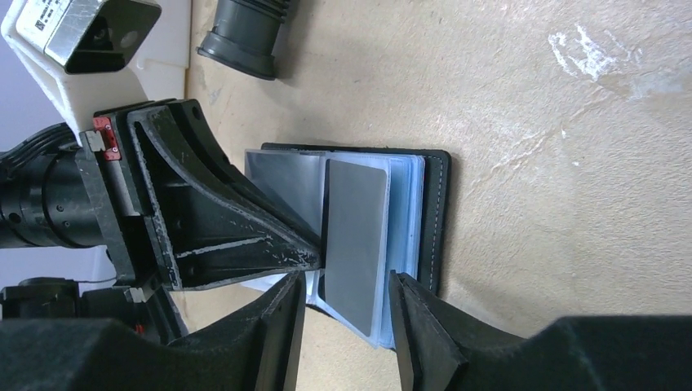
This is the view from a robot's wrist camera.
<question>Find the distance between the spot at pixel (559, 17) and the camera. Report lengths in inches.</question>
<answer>5.1 inches</answer>
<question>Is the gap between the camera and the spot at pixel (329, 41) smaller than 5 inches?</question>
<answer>no</answer>
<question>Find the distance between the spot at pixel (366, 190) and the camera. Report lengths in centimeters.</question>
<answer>17.8 centimeters</answer>
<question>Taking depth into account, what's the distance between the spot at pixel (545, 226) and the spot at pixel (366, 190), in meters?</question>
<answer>0.081 meters</answer>
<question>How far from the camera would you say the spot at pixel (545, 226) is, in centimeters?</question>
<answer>13.4 centimeters</answer>
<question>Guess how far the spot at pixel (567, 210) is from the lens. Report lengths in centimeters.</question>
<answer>12.9 centimeters</answer>
